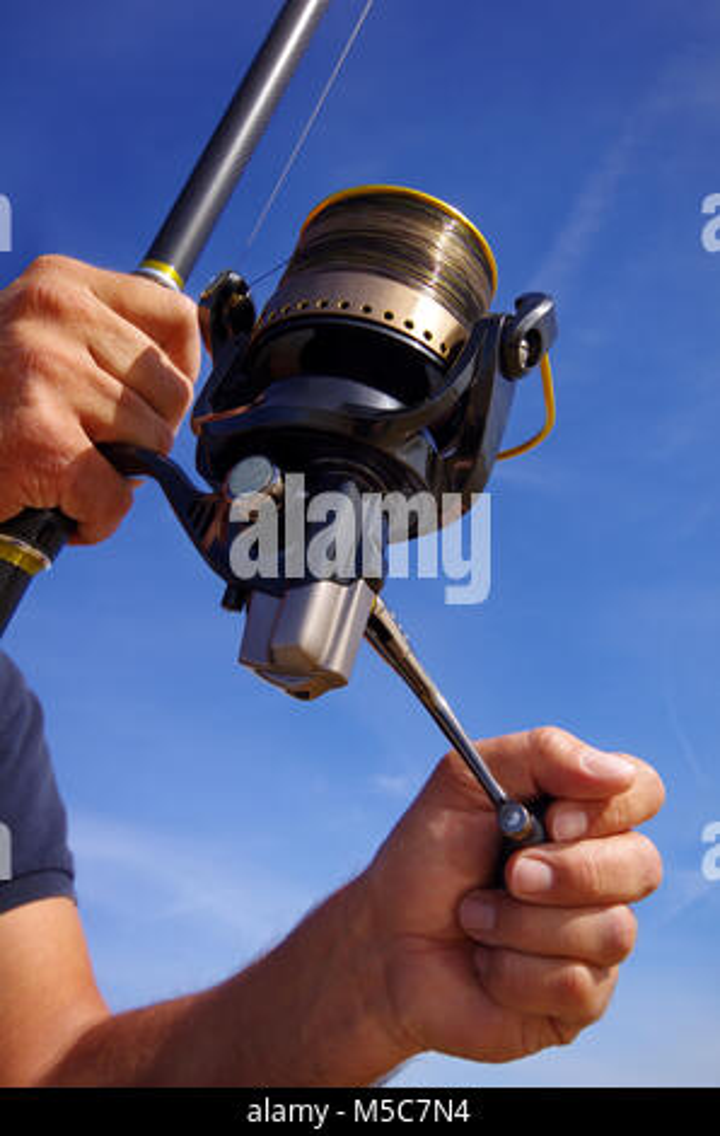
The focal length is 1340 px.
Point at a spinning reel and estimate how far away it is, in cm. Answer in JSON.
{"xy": [351, 404], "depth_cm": 40.1}
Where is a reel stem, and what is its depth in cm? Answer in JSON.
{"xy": [450, 726], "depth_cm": 40.1}
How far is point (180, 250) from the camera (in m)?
0.549
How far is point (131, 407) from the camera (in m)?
0.448
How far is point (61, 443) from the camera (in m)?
0.432
